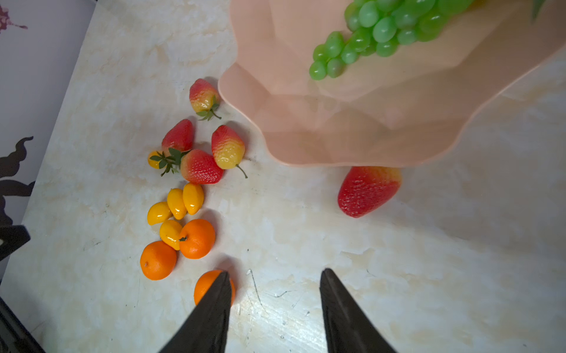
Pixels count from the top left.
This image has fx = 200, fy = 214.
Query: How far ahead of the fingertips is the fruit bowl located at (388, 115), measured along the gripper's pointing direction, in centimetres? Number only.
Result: 12.5
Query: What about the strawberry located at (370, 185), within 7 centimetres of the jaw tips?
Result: nope
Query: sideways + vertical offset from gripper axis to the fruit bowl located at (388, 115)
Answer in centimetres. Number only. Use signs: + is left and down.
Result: [-10.3, -4.8]
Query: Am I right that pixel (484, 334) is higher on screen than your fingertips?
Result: nope
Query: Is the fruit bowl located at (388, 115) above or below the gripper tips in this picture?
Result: above
